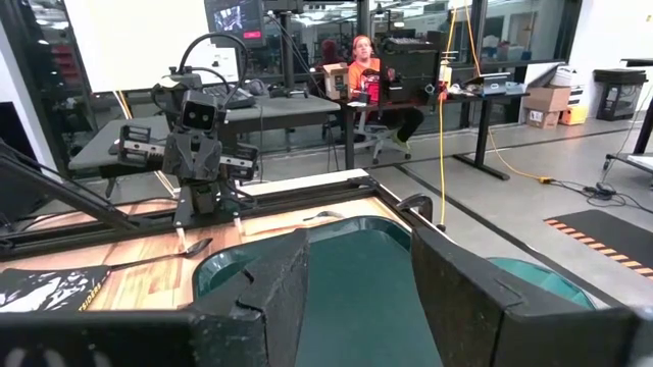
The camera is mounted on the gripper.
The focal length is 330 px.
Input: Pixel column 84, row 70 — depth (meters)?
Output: 2.592
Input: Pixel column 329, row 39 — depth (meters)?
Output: 3.444
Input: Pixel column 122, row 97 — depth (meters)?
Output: 2.661
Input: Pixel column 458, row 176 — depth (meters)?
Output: 2.985
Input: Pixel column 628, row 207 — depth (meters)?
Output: 2.381
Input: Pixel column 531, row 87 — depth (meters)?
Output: 4.452
